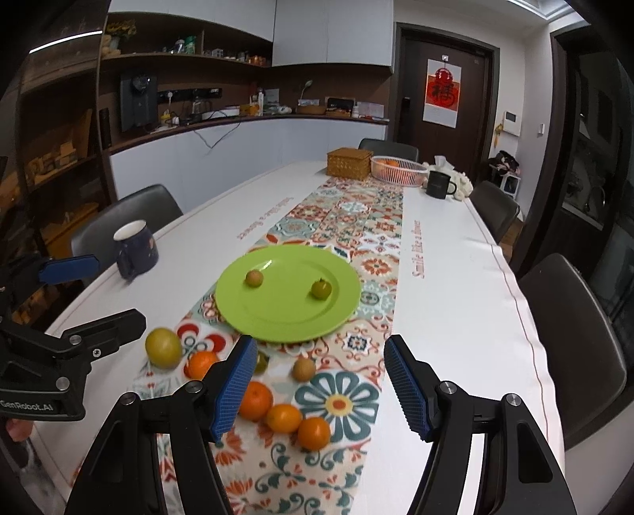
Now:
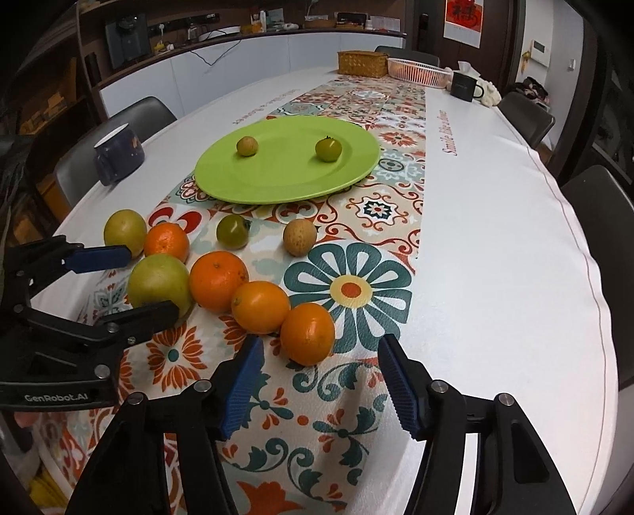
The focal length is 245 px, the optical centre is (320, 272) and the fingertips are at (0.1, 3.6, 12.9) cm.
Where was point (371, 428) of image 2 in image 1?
[354, 484]
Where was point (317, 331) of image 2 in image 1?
[321, 431]
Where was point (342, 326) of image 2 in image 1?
[334, 427]
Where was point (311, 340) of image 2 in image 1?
[317, 435]
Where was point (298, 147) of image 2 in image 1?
[296, 281]
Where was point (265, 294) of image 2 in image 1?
[288, 412]
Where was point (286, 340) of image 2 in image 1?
[300, 436]
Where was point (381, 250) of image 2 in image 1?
[359, 375]
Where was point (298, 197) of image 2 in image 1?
[301, 338]
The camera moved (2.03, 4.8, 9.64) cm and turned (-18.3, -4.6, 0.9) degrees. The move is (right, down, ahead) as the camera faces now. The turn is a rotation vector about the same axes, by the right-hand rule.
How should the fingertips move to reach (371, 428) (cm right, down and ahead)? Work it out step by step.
Same point in image 1: (354, 484)
Lens distortion: too large to triangulate
Depth: about 11.7 cm
Right of the camera: about 2.9 cm
Down from the camera: about 8.8 cm
From the fingertips = (right, down, depth) - fingertips = (2.9, 8.8, 11.7) - (0.1, 3.6, 12.9) = (2.8, 5.2, -1.2) cm
Between the fingers? no
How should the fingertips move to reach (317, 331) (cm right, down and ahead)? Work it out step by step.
Same point in image 1: (321, 431)
Lens distortion: significant, but it mostly cancels in the depth
With the camera's turn undone = (321, 431) rotated by (18.3, 4.6, -0.9) degrees = (341, 336)
Shift in x = 341 - 317 = 24 px
Pixels from centre = 341 - 320 = 21 px
Depth = (focal length * move right - pixels from centre * move ahead) / shift = (245 * 2.03 - 21 * 9.64) / 24 = (497.35 - 202.44) / 24 = 294.91 / 24 = 12.3 cm
Right of the camera = (x - centre x) * depth / focal length = (317 - 320) * 12.3 / 245 = -0.2 cm
Down from the camera = (y - centre y) * depth / focal length = (331 - 272) * 12.3 / 245 = 3.0 cm
From the fingertips = (right, down, depth) - fingertips = (-0.2, 3.0, 12.3) - (0.1, 3.6, 12.9) = (-0.3, -0.6, -0.6) cm
Between the fingers? yes
